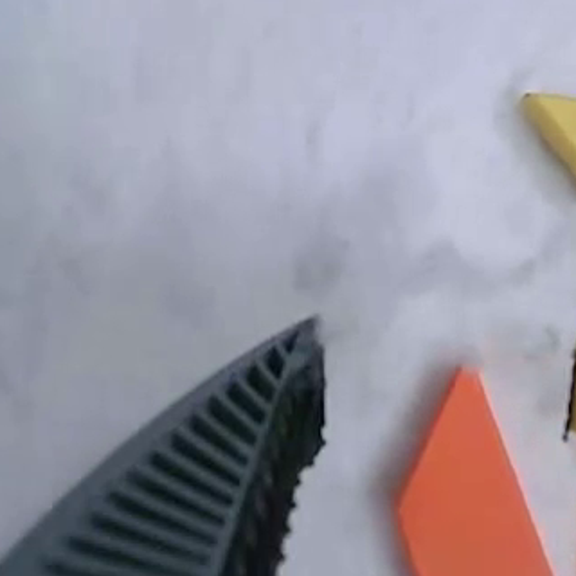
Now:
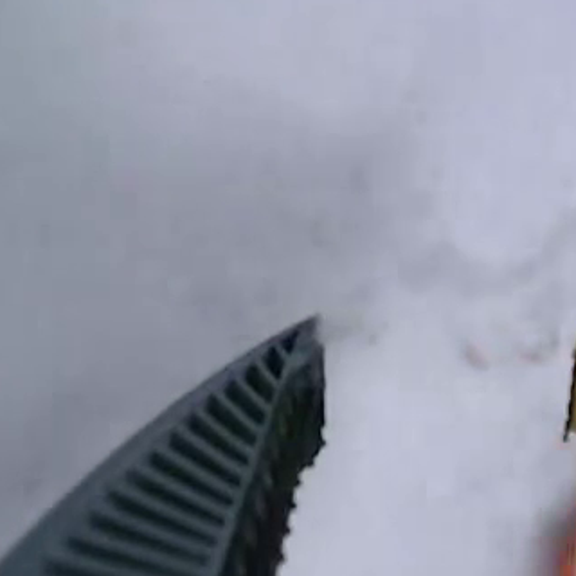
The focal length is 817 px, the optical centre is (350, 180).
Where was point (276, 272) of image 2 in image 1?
[56, 310]
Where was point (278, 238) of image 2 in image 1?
[49, 276]
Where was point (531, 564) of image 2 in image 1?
[389, 512]
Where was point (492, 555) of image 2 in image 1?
[347, 516]
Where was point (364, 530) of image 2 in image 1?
hidden
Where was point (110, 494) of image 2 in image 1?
on the gripper
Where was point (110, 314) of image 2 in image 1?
out of view
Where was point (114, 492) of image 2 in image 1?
on the gripper
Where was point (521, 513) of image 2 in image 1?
[365, 466]
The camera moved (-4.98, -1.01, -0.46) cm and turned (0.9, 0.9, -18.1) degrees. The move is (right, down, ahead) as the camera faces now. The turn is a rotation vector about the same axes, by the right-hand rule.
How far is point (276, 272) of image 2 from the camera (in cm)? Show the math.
In image 1: (56, 310)
Lens distortion: small
Without the rotation = (56, 310) rotated by (-0.9, -0.9, 18.1) degrees = (13, 223)
Disparity in x = 13 - 276 = -263 px
Pixels from centre = 13 - 350 = -337 px
Depth = (focal length * move right - pixels from centre * move ahead) / disparity = (817 * (-4.98) - (-337) * (-0.46)) / (-263) = (-4068.66 - 155.02) / (-263) = -4223.68 / (-263) = 16.1 cm
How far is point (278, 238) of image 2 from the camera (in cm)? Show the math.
In image 1: (49, 276)
Lens distortion: small
Without the rotation = (49, 276) rotated by (-0.9, -0.9, 18.1) degrees = (17, 188)
Disparity in x = 17 - 278 = -261 px
Pixels from centre = 17 - 350 = -333 px
Depth = (focal length * move right - pixels from centre * move ahead) / disparity = (817 * (-4.98) - (-333) * (-0.46)) / (-261) = (-4068.66 - 153.18) / (-261) = -4221.84 / (-261) = 16.2 cm
